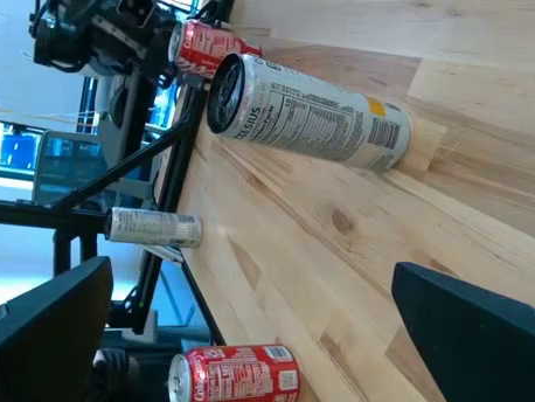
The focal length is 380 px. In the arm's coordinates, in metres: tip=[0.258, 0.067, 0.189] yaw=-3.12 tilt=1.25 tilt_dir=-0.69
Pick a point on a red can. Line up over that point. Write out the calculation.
Red can: at (233, 381)
Where the gripper would land: right of the image
Offset right in the image ≈ -0.247 m
Offset up in the image ≈ -0.060 m
Image right, in the arm's axes = (cos(yaw), sin(yaw)) = (cos(-3.12), sin(-3.12)) = (-1.000, -0.022)
Image up, in the arm's axes = (-sin(yaw), cos(yaw)) = (0.022, -1.000)
Move = offset right × image right + offset up × image up = -0.247 × (-1.000, -0.022) + (-0.060) × (0.022, -1.000) = (0.246, 0.065) m
New position = tip + move = (0.258, 0.067) + (0.246, 0.065) = (0.504, 0.132) m
Distance to move = √(0.246² + 0.065²) = 0.254 m
Lined up before moving (within 0.02 m)? 0.254 ≥ 0.02, so no
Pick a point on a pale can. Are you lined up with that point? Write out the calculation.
Pale can: at (277, 109)
Where the gripper would land: right of the image
Offset right in the image ≈ -0.088 m
Offset up in the image ≈ 0.125 m
Image right, in the arm's axes = (cos(yaw), sin(yaw)) = (cos(-3.12), sin(-3.12)) = (-1.000, -0.022)
Image up, in the arm's axes = (-sin(yaw), cos(yaw)) = (0.022, -1.000)
Move = offset right × image right + offset up × image up = -0.088 × (-1.000, -0.022) + 0.125 × (0.022, -1.000) = (0.091, -0.123) m
New position = tip + move = (0.258, 0.067) + (0.091, -0.123) = (0.349, -0.056) m
Distance to move = √(0.091² + (-0.123)²) = 0.153 m
Lined up (within 0.02 m)? 0.153 ≥ 0.02, so no
